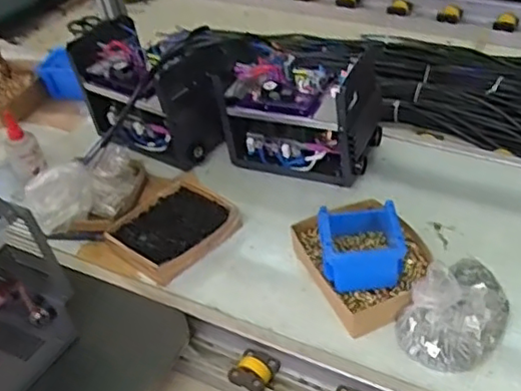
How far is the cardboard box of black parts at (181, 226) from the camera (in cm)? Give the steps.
Edges: (128, 263), (219, 195)
Real span ~ 18.3 cm
Apparent span = sqrt((219 - 128)**2 + (263 - 195)**2) = 114 px
Focal length ~ 630 px
Distance = focal length * real span / apparent span = 630 * 18.3 / 114 = 101.1 cm
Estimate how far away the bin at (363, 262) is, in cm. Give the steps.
Edges: (363, 209), (363, 290)
Real span ~ 11.5 cm
Apparent span = 290 - 209 = 81 px
Distance = focal length * real span / apparent span = 630 * 11.5 / 81 = 89.4 cm
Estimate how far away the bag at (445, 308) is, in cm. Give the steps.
Edges: (395, 321), (508, 321)
Real span ~ 14.8 cm
Apparent span = 508 - 395 = 113 px
Distance = focal length * real span / apparent span = 630 * 14.8 / 113 = 82.5 cm
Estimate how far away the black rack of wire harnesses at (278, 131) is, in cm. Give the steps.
Edges: (219, 116), (381, 116)
Real span ~ 28.1 cm
Apparent span = 381 - 219 = 162 px
Distance = focal length * real span / apparent span = 630 * 28.1 / 162 = 109.3 cm
